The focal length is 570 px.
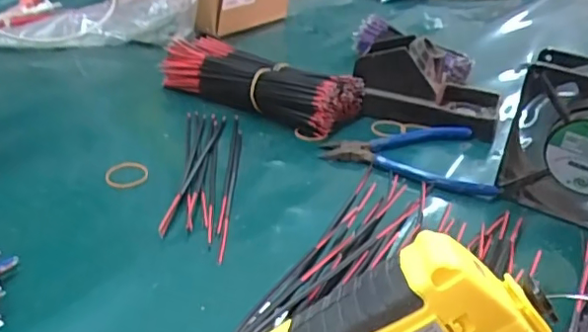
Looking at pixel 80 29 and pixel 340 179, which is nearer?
pixel 340 179

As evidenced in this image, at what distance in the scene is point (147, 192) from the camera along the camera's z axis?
449mm

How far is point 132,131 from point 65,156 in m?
0.069

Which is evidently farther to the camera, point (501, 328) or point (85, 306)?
point (85, 306)

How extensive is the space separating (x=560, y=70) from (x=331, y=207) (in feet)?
0.636

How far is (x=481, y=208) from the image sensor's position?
473 millimetres

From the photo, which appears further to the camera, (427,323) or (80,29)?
(80,29)

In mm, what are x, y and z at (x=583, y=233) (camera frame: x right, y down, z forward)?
(226, 53, 446)

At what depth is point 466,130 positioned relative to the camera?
0.562m

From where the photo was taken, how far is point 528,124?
1.448ft

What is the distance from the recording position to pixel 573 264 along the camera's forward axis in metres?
0.419

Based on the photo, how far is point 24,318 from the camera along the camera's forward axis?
32.9 centimetres

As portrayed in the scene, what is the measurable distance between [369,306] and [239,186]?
30.5 cm

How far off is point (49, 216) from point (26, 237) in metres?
0.027

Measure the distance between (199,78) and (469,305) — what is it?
0.484 meters

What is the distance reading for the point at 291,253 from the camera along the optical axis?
39.3cm

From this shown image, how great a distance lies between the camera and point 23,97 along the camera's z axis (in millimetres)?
584

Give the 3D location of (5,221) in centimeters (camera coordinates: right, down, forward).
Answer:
(-20.7, 4.0, 41.0)

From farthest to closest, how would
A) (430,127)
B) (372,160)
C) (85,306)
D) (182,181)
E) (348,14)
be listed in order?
(348,14), (430,127), (372,160), (182,181), (85,306)

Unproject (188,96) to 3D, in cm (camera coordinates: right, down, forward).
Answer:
(-11.2, -7.4, 61.2)

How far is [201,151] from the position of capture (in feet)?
1.684

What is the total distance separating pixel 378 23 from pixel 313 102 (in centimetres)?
25.8

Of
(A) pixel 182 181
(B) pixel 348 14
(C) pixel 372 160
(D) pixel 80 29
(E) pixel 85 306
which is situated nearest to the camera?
(E) pixel 85 306
